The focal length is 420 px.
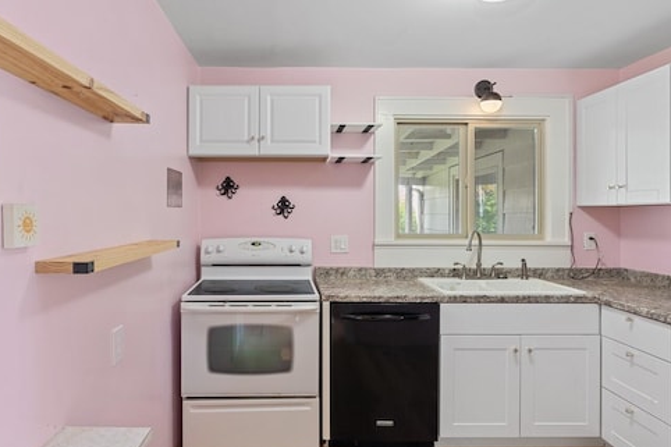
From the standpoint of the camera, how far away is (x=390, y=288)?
8.43 feet

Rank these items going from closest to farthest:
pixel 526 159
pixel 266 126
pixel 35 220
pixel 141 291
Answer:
pixel 35 220 → pixel 141 291 → pixel 266 126 → pixel 526 159

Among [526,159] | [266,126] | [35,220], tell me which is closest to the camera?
[35,220]

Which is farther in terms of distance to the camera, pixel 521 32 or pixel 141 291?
pixel 521 32

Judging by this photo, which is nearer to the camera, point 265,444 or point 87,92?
point 87,92

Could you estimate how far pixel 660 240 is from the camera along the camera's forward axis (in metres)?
2.85

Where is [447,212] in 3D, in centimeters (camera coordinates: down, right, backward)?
(-8, 79, -315)

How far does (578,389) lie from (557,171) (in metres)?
1.43

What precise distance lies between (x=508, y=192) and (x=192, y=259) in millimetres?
2279

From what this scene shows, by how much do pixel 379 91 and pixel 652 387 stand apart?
222cm

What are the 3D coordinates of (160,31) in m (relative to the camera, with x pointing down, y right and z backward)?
(-0.95, -0.87, -2.00)

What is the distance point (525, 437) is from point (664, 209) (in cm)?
163

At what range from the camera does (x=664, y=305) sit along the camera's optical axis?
2.25 metres

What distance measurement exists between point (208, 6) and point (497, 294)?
2.14 meters

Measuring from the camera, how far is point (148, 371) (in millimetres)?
1851

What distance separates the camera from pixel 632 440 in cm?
226

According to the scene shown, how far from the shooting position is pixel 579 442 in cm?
253

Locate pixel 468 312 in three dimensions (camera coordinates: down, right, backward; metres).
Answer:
(0.49, 0.72, -2.42)

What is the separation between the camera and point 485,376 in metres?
2.43

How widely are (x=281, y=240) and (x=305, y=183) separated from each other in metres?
0.44

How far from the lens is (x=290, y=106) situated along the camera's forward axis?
2.63 meters

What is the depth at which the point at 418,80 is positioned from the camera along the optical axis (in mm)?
3013

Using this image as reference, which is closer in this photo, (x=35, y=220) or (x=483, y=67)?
(x=35, y=220)
